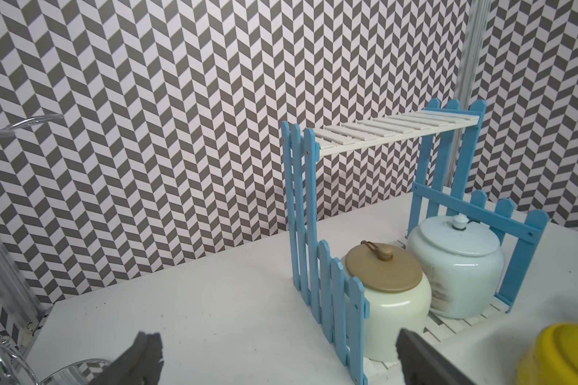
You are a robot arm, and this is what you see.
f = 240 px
<question>Could you tell me the width of the lid near (388, 269)?</question>
<answer>About 6.7cm</answer>
<question>What is the distance between the camera and the lid near (388, 269)?</question>
<answer>About 33.3cm</answer>
<question>How far off is the blue side fence near (324, 284) from whoever took this picture?</question>
<answer>About 34.1cm</answer>
